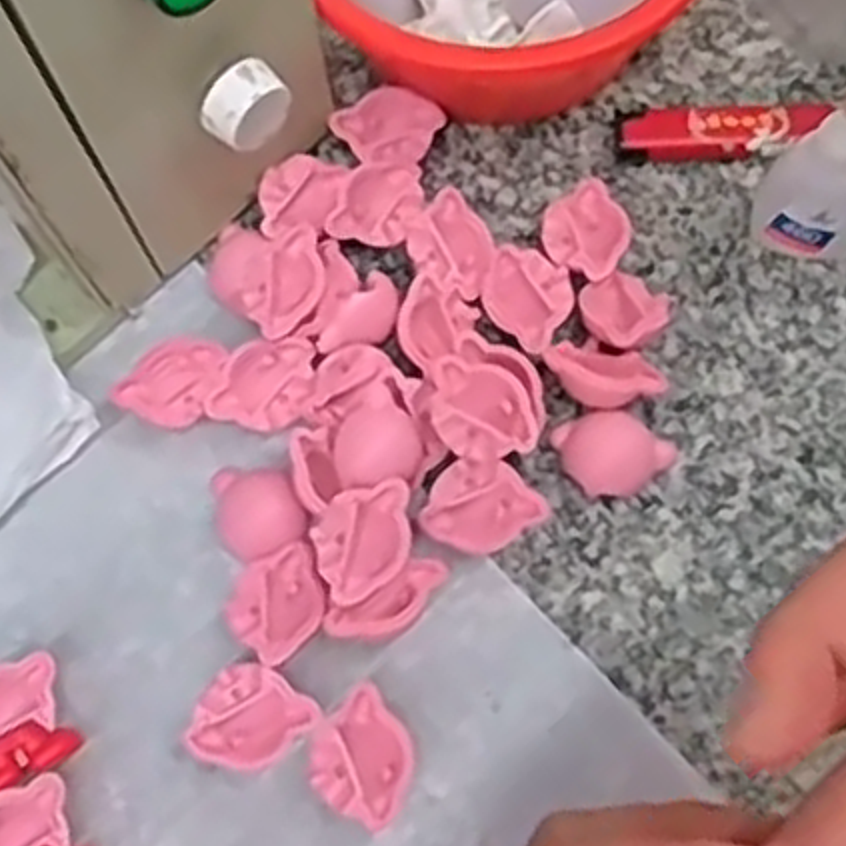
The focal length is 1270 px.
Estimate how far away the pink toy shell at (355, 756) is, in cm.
36.5
